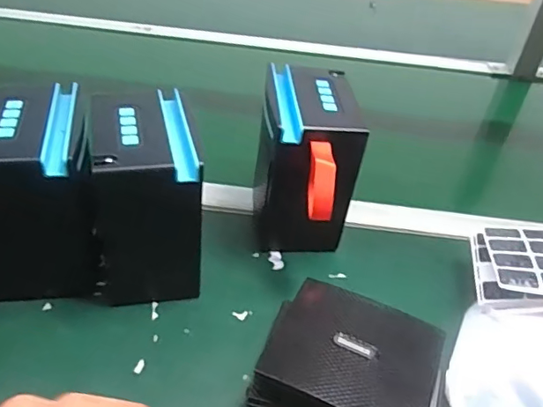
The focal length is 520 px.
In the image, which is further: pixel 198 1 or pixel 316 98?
pixel 198 1

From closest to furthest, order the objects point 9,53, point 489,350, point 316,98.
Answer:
point 489,350, point 316,98, point 9,53

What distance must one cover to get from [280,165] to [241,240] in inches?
3.51

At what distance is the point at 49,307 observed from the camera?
0.425 meters

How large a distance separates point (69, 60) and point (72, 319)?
5.058ft

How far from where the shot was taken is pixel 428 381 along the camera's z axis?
0.356 metres

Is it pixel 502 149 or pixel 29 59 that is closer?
pixel 502 149

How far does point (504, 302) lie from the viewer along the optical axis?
429 mm

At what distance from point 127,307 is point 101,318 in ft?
0.074

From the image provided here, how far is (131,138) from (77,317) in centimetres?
15.8

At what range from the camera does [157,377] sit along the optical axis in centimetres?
38.8

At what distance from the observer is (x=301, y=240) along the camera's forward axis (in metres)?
0.507

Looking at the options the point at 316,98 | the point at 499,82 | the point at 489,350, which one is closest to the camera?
the point at 489,350

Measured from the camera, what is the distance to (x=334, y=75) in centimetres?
49.9

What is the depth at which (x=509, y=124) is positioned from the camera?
96.0 centimetres

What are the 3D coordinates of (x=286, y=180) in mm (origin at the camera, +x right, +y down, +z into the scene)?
(13, -22, 489)

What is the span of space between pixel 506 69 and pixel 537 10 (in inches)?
4.29

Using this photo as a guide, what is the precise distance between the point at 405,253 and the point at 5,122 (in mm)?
378

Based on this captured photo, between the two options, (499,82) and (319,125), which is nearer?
(319,125)

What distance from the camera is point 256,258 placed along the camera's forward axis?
0.494m

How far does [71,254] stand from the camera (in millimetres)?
435

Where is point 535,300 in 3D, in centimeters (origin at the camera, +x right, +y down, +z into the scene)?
(20.9, 7.7, 42.0)

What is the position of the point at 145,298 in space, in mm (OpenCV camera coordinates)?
(-108, 81, 442)
